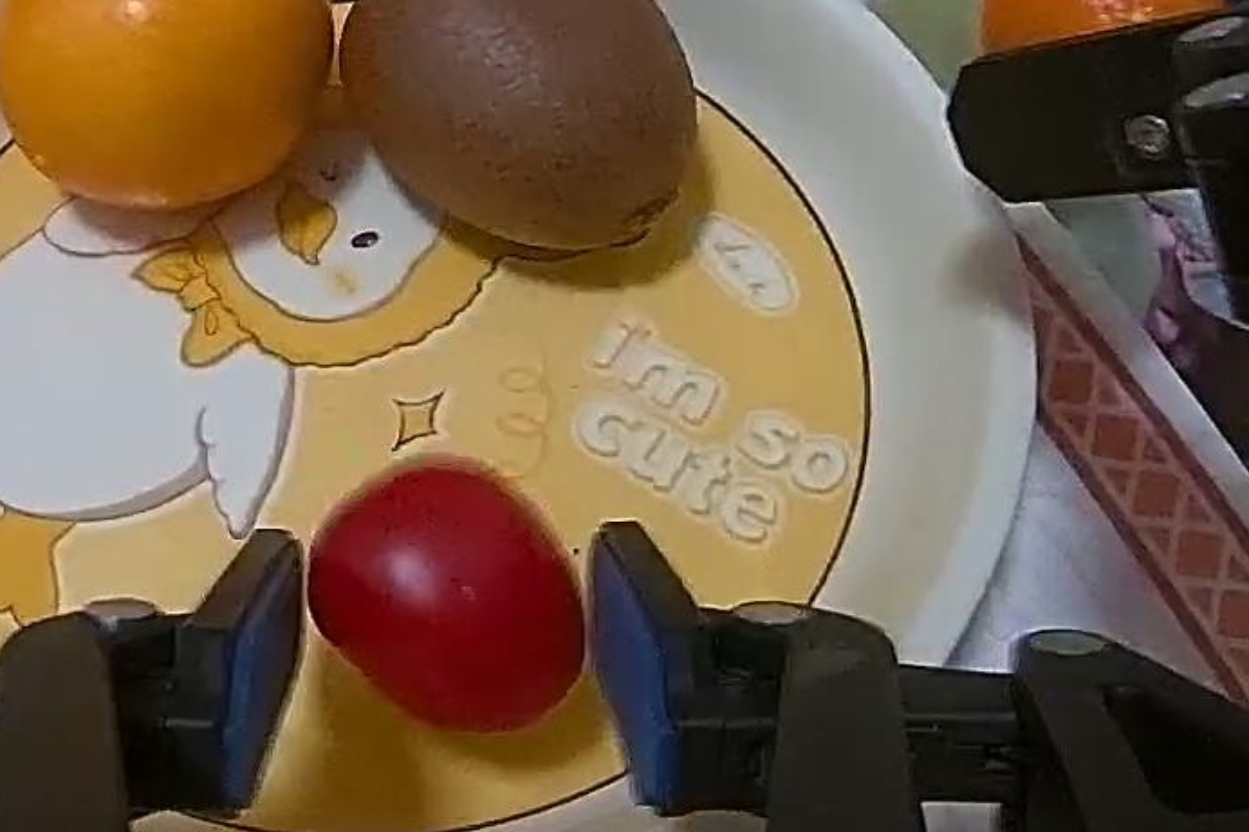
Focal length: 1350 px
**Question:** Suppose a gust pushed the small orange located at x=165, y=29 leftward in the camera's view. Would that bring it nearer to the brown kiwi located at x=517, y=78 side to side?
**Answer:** No

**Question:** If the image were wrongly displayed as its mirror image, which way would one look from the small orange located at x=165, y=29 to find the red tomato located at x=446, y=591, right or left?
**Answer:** Left

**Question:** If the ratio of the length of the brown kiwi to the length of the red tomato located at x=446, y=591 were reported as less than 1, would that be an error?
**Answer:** Yes

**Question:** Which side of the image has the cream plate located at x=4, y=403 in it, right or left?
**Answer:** Left

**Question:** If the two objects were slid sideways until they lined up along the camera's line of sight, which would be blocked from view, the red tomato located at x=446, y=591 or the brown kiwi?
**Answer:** The brown kiwi

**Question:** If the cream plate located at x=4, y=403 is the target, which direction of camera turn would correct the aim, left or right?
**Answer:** Left

